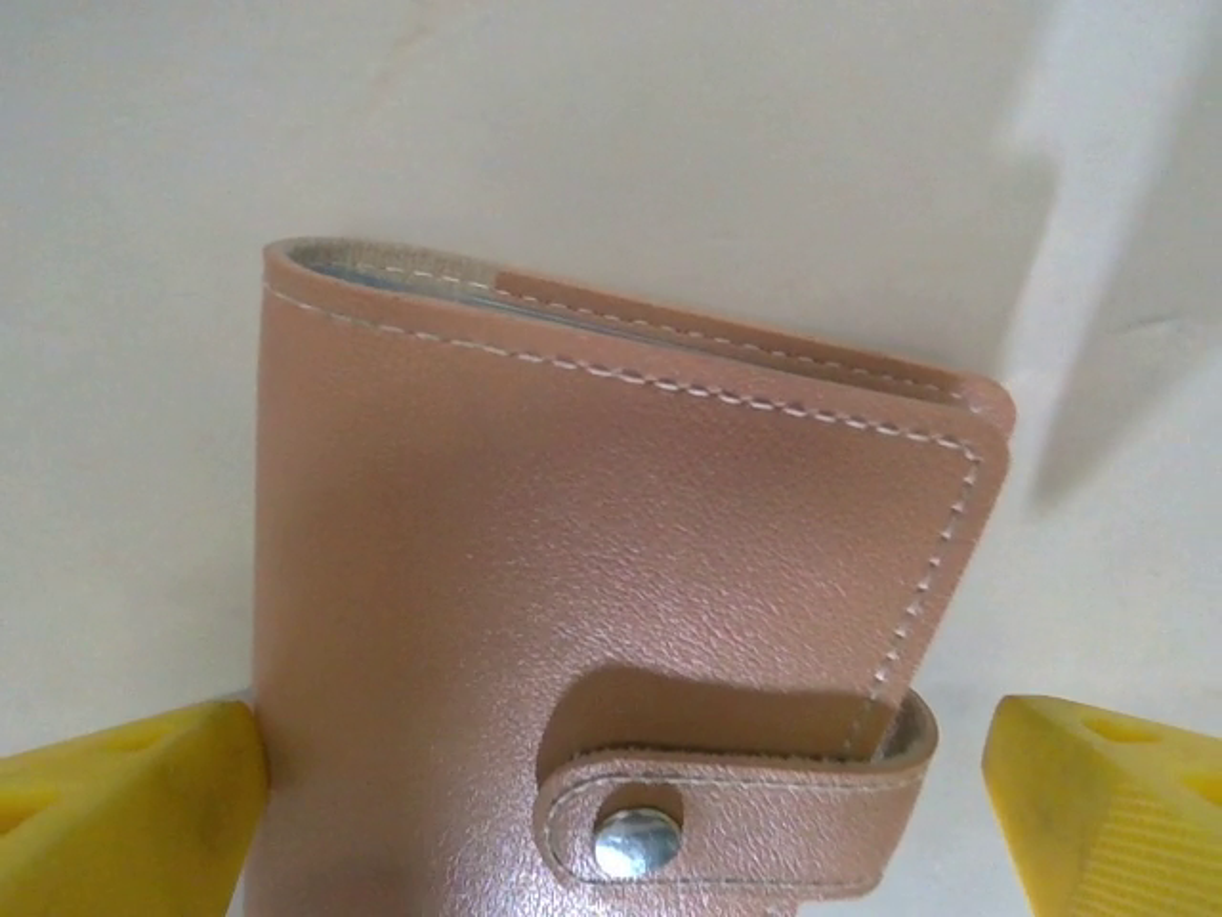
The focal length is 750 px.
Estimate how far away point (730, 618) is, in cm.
6.8
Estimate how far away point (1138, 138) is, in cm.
7.6
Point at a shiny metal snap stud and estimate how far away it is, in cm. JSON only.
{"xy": [638, 841], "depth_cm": 7.2}
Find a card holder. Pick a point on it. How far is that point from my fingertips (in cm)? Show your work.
Where the fingertips would meet: pixel (624, 736), depth ≈ 9.4 cm
Card holder: pixel (608, 564), depth ≈ 6.7 cm
Forward = object depth - fingertip depth = 6.7 - 9.4 = -2.7 cm
Right of the fingertips ≈ -0.2 cm
Down from the fingertips ≈ -2.5 cm
Total distance = √(forward² + right² + down²) = √((-2.7)² + (-0.2)² + (-2.5)²) = 3.7 cm
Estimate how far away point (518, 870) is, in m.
0.078
